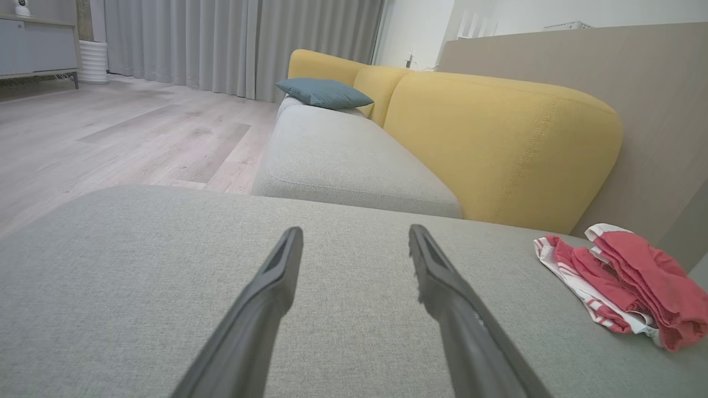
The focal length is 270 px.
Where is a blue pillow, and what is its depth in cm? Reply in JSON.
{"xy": [323, 93], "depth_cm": 161.6}
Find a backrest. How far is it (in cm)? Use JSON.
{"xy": [517, 140], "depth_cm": 65.7}
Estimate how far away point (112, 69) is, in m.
2.984
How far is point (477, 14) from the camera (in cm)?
161.9
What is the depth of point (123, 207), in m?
0.351
